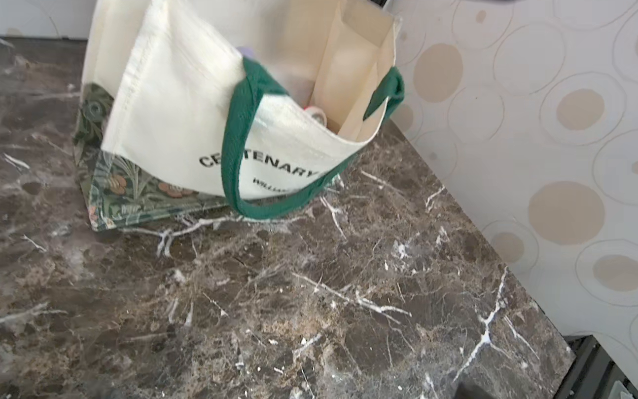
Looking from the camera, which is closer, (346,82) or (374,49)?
(374,49)

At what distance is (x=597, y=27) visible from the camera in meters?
0.54

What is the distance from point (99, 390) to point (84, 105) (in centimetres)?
24.8

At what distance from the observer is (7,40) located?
1.296 ft

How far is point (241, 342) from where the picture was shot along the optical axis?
0.32m

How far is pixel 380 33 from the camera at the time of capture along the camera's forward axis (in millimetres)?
357

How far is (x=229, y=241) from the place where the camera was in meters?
0.38

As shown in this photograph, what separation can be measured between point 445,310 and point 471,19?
49.5cm

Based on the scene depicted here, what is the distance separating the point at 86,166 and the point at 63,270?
0.355ft

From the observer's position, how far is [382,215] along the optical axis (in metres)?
0.54

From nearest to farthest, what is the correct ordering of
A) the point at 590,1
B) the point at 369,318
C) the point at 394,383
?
the point at 394,383 → the point at 369,318 → the point at 590,1

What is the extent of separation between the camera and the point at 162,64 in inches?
8.63

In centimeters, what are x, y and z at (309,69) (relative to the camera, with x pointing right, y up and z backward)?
(-1.7, 16.8, -47.5)

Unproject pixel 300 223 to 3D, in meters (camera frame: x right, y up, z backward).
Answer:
(-0.028, -0.032, -0.446)

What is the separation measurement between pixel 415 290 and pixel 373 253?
74 mm

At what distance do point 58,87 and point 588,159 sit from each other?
0.77 m

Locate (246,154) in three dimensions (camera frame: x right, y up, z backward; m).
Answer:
(-0.062, 0.035, -0.276)

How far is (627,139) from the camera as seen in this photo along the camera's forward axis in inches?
21.11

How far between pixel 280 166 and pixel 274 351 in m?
0.18

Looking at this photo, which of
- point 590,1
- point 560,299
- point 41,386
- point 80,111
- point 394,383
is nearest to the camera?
point 41,386

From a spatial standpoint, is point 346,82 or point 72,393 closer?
point 72,393

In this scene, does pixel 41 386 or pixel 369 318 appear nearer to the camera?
pixel 41 386

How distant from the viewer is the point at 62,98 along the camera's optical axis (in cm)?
38.4
